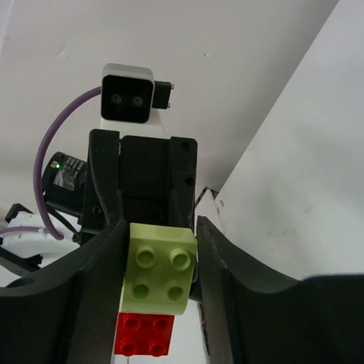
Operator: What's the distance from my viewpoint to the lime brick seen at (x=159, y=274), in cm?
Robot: 13.5cm
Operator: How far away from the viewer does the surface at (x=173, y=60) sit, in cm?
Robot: 63.4cm
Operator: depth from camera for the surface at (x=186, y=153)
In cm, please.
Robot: 23.6cm
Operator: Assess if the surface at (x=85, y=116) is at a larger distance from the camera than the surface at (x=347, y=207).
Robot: yes
